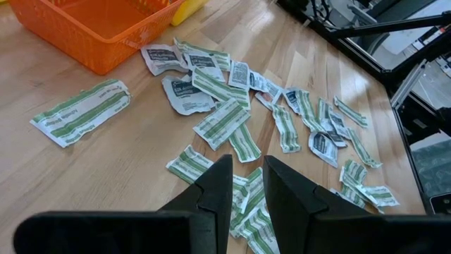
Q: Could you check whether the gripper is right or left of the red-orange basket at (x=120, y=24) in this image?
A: Right
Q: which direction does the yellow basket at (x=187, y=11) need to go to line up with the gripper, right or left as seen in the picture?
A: Right
